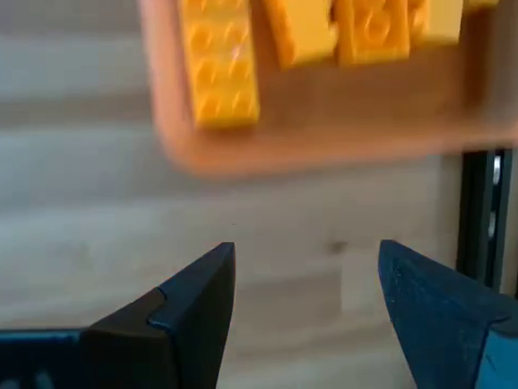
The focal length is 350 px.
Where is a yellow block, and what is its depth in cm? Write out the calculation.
Location: (305, 32)
Edges: (275, 34), (329, 20)
Size in the image = sqrt((329 - 275)^2 + (34 - 20)^2) = 56 px
True size: about 2.7 cm
Distance from the camera = focal length * true size / size in the image = 350 * 2.7 / 56 = 16.9 cm
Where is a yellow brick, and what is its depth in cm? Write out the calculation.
Location: (372, 19)
Edges: (339, 32), (408, 28)
Size in the image = sqrt((408 - 339)^2 + (32 - 28)^2) = 69 px
True size: about 3.4 cm
Distance from the camera = focal length * true size / size in the image = 350 * 3.4 / 69 = 17.2 cm
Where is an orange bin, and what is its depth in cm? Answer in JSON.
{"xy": [478, 95], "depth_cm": 21.8}
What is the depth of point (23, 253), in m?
0.19
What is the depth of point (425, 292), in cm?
7.8
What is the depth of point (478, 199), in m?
0.23
